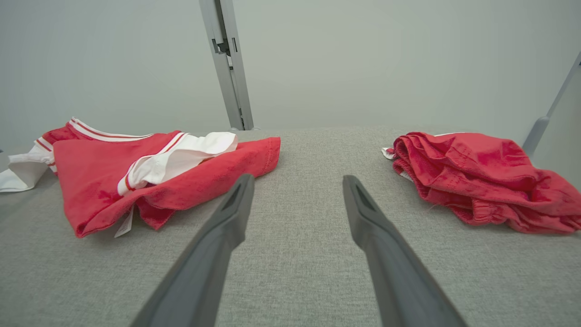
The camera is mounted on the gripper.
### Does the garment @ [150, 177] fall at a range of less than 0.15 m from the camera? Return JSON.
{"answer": false}

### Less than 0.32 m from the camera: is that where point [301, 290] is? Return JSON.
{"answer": true}

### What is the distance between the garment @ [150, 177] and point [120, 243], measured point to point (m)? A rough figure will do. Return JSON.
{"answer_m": 0.07}

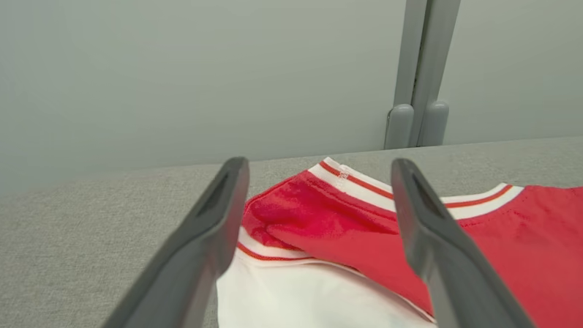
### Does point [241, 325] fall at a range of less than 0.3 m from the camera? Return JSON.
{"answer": true}

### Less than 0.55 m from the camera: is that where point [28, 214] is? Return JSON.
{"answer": true}

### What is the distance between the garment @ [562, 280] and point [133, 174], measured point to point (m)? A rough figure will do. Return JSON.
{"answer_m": 0.34}

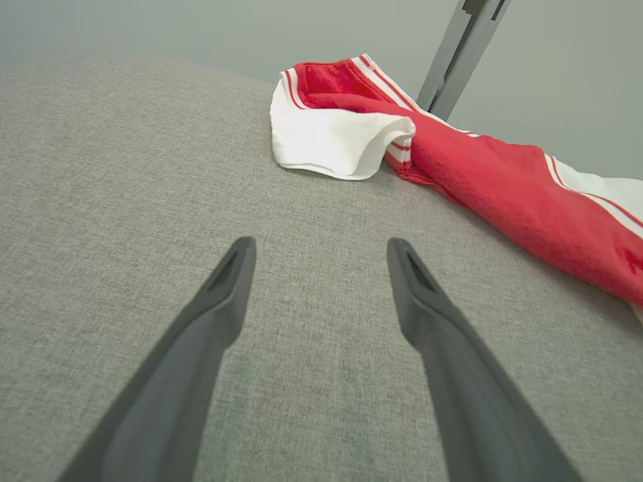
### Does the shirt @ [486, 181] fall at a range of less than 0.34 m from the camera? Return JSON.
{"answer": true}

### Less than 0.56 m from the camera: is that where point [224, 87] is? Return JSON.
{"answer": true}

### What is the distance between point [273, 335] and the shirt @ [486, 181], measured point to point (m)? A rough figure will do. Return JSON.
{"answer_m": 0.18}

